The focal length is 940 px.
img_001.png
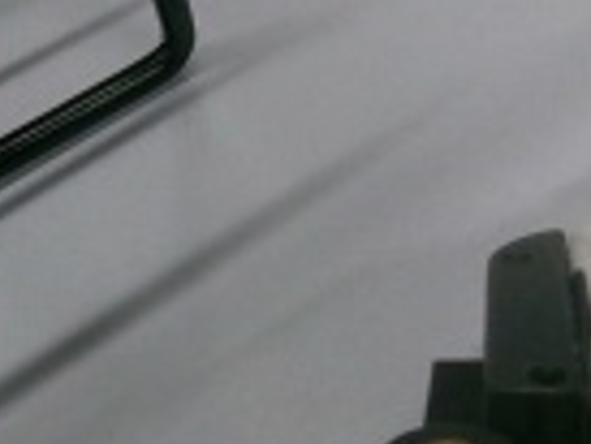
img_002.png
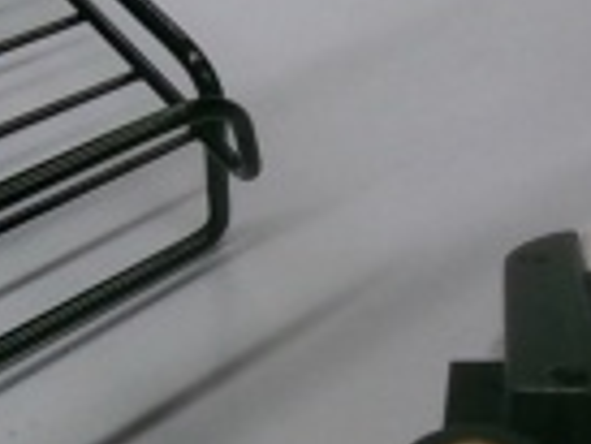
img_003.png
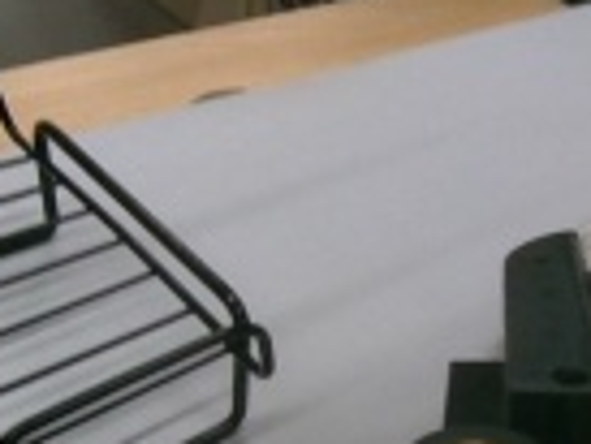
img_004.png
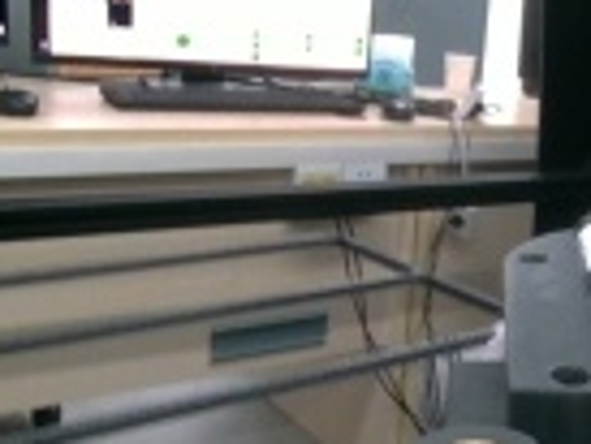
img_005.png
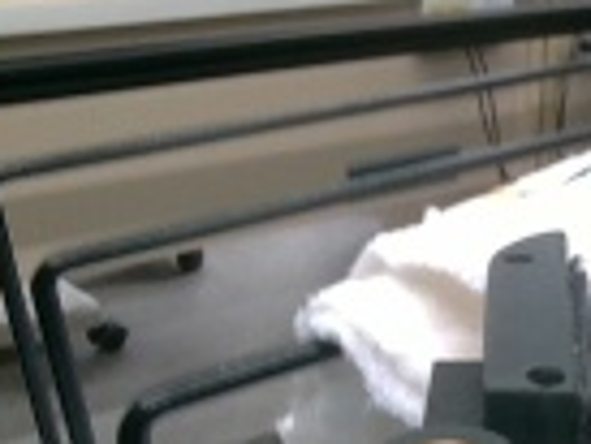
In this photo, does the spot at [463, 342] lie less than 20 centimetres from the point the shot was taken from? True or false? true
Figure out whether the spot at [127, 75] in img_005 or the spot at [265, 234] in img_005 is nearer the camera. spot at [127, 75] in img_005
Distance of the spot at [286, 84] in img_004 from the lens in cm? 185.9
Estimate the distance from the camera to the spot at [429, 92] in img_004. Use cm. 201.6
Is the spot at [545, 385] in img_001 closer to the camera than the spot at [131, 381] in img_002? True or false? true
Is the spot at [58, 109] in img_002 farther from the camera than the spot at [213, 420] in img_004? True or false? false
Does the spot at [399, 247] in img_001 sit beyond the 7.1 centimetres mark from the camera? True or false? true
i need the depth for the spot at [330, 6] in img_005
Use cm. 140.0
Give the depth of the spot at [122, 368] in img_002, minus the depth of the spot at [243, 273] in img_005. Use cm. -192.2
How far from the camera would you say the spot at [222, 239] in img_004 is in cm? 155.0
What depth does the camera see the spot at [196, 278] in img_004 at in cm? 154.8
